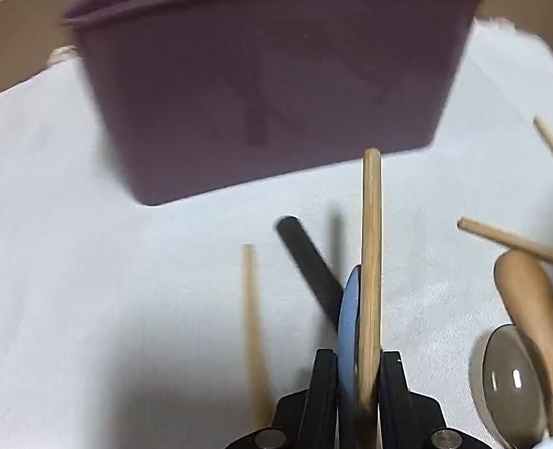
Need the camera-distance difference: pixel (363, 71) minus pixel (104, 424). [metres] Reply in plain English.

By about 0.037 meters.

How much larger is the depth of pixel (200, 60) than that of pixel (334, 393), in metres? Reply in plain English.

I'd say 0.052 meters.

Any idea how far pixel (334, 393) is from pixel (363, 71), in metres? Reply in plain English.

Around 0.137 meters.

